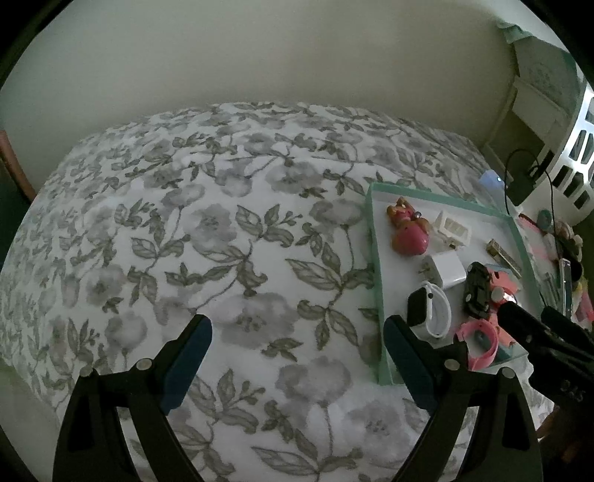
what depth is the spot at (238, 370) at
approximately 186 millimetres
What's the depth of the floral bedspread @ (229, 237) in this frame?
approximately 258 millimetres
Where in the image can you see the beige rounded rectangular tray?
not visible
